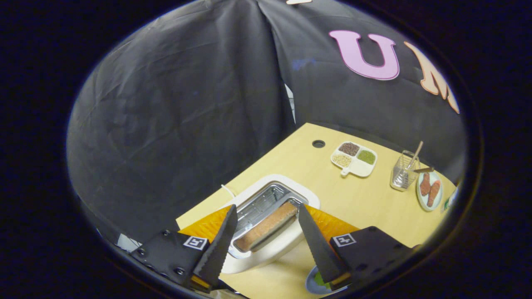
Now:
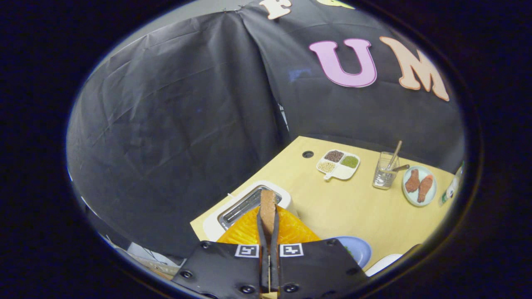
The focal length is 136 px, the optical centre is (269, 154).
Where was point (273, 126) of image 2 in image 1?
[278, 109]
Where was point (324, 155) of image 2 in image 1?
[338, 146]
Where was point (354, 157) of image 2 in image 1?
[371, 152]
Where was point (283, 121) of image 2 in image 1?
[289, 105]
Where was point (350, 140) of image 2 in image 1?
[364, 134]
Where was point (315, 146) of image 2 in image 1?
[326, 136]
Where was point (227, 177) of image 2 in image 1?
[221, 164]
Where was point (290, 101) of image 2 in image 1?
[301, 83]
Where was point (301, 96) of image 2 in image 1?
[314, 80]
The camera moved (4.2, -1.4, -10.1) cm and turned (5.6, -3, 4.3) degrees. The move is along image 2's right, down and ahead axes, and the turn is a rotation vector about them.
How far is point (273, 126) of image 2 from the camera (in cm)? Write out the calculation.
In image 1: (278, 109)
Lens distortion: too large to triangulate
Depth: about 84.4 cm
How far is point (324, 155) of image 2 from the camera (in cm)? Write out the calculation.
In image 1: (338, 146)
Lens distortion: too large to triangulate
Depth: about 56.9 cm
